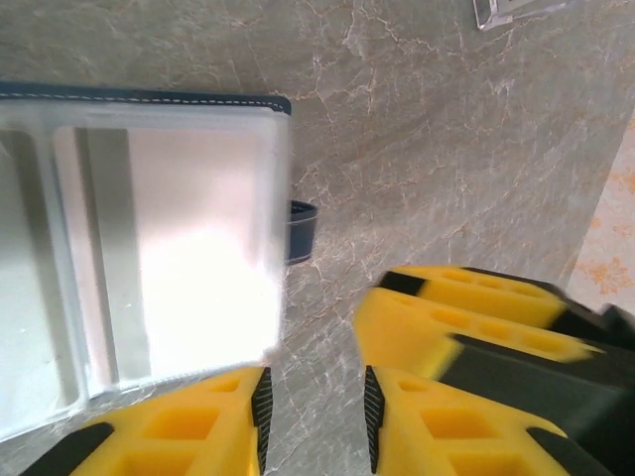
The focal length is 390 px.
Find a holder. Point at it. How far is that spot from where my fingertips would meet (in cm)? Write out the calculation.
Where the fingertips would meet: at (317, 383), depth ≈ 9.4 cm
Holder: at (149, 248), depth ≈ 12.2 cm
Ahead = object depth - fingertip depth = 12.2 - 9.4 = 2.8 cm
Right of the fingertips ≈ -5.3 cm
Down from the fingertips ≈ -3.2 cm
Straight-line distance = √(ahead² + right² + down²) = √(2.8² + (-5.3)² + (-3.2)²) = 6.8 cm
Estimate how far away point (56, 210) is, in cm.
10.3
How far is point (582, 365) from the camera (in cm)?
9.4
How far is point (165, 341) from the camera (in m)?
0.138
